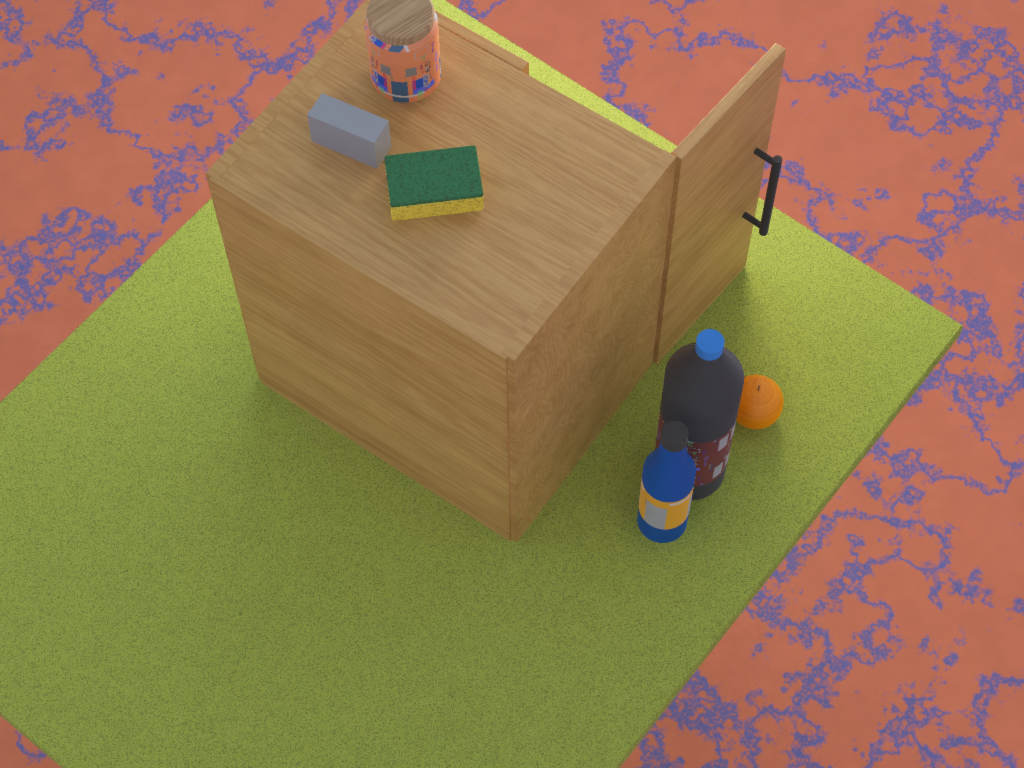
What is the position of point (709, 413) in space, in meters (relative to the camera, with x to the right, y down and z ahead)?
(0.217, 0.032, 2.117)

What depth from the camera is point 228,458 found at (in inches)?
92.45

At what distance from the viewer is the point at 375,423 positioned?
2.262m

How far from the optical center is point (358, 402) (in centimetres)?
224.2

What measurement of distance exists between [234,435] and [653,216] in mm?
628

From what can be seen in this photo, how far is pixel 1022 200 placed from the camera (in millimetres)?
3476

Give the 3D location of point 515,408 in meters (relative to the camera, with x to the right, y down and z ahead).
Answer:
(0.004, 0.025, 1.990)

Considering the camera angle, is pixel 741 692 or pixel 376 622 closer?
pixel 376 622

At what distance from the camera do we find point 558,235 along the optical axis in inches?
77.46

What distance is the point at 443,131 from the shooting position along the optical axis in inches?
79.92

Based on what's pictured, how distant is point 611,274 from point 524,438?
0.663ft

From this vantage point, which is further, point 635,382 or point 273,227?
point 635,382

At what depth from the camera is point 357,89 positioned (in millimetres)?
2057

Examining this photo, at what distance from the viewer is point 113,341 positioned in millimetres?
2427

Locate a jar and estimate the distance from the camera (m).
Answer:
[403, 48], 1.965 m

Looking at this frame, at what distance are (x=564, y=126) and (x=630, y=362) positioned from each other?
379mm

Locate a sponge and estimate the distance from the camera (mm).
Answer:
[434,183], 1961 mm

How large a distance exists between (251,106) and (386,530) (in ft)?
4.918

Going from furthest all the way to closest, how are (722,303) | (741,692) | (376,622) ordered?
(741,692), (722,303), (376,622)
